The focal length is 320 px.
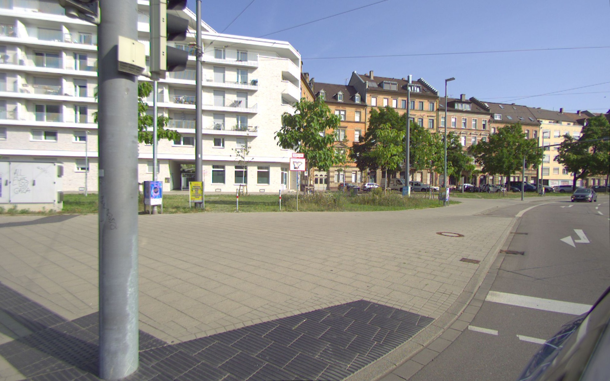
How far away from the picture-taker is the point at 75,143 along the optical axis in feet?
114

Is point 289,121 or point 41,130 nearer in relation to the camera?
point 289,121

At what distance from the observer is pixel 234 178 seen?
3946 cm

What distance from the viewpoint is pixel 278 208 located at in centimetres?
1430

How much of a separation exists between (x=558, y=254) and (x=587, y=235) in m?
4.20

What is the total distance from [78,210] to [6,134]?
3139 cm

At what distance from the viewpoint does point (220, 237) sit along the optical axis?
7573mm

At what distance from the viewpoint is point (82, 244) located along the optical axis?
6.74 m

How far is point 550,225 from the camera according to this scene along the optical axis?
12549 millimetres

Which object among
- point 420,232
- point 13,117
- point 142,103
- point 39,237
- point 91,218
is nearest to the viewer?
point 142,103

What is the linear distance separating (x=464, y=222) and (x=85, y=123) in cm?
3794

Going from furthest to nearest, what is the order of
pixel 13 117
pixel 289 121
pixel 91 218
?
pixel 13 117 → pixel 289 121 → pixel 91 218

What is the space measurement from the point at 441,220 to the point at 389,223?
2971mm

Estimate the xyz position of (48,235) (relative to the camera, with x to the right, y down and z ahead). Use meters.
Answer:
(-6.08, 1.12, 7.60)

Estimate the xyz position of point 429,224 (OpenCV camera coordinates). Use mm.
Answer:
(4445, 1263, 10890)

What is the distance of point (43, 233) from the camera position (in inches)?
307

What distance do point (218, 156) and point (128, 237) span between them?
31591 mm

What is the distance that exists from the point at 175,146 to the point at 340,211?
28477 millimetres

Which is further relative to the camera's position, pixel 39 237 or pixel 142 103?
pixel 39 237

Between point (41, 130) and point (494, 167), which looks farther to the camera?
point (494, 167)

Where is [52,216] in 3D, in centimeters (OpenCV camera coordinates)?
(-857, 97, 1090)

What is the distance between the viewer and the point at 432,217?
535 inches

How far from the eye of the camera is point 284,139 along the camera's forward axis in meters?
16.1
